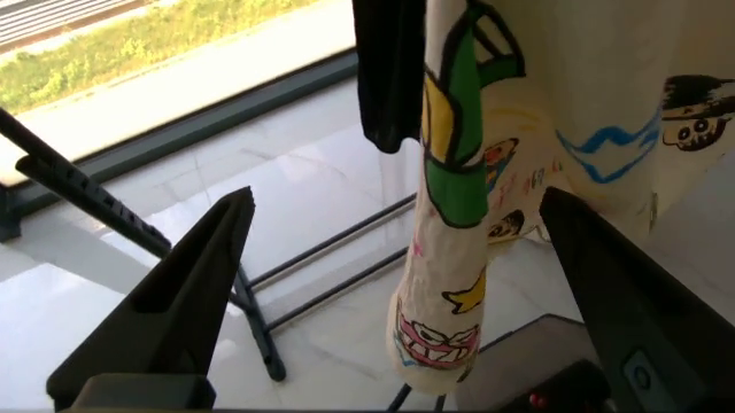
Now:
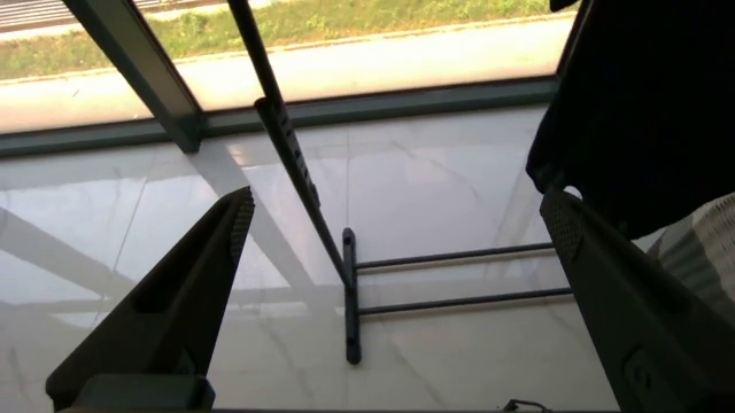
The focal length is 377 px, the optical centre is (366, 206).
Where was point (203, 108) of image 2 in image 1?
[6, 184]
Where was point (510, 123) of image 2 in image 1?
[351, 95]
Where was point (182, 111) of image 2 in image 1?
out of view
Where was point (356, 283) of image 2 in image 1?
[255, 302]
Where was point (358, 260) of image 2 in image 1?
[249, 278]
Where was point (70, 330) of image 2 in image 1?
out of view
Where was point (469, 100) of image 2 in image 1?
[305, 85]
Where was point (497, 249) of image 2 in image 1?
[376, 216]
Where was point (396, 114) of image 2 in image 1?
[239, 120]
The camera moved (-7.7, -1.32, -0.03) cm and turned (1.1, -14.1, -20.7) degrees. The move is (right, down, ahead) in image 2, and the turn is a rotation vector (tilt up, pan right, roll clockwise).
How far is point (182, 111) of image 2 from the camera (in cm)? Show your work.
Match in image 1: out of view, so can't triangulate
Estimated depth: about 97.8 cm
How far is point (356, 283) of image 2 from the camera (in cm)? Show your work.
Match in image 1: (255, 302)
Lens distortion: small
Corrected for the turn = (255, 302) rotated by (-1.1, 14.1, 20.7) degrees = (322, 277)
Disparity in x = 322 - 356 = -34 px
Pixels from centre = 322 - 366 = -44 px
Depth = (focal length * move right - pixels from centre * move ahead) / disparity = (377 * (-7.7) - (-44) * (-0.03)) / (-34) = (-2902.9 - 1.32) / (-34) = -2904.22 / (-34) = 85.4 cm
